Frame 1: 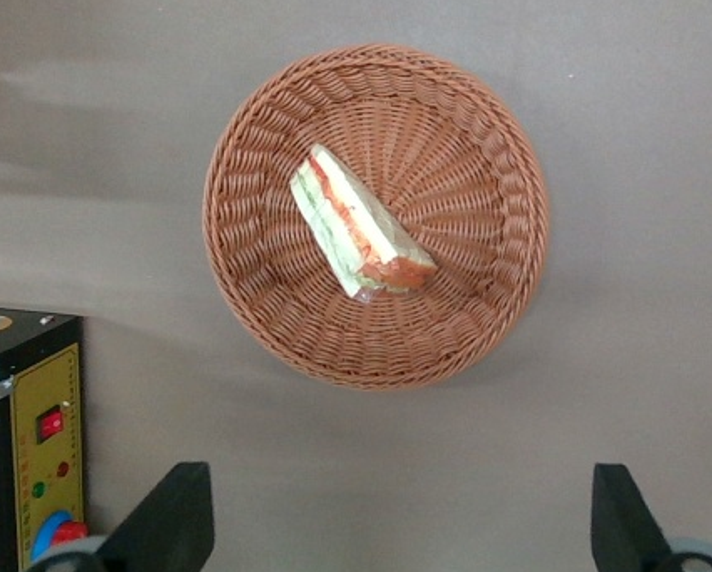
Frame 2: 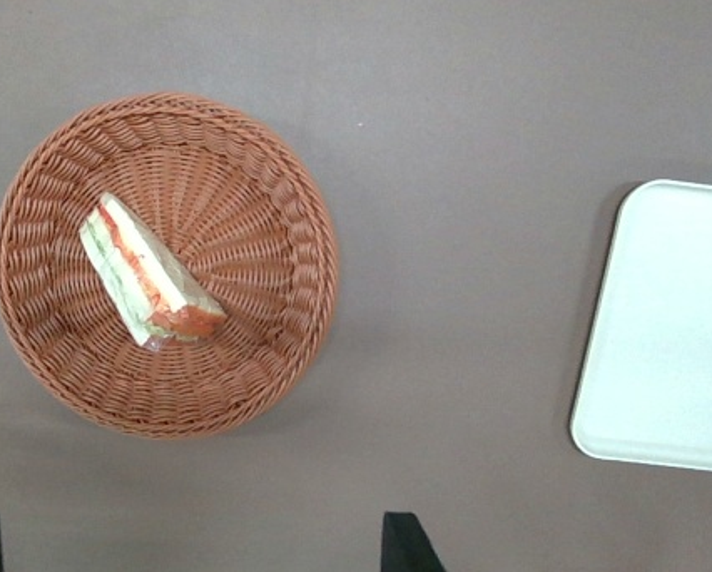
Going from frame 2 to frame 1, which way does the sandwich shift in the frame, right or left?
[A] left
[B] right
B

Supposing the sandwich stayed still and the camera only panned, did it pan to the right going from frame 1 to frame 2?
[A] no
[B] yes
B

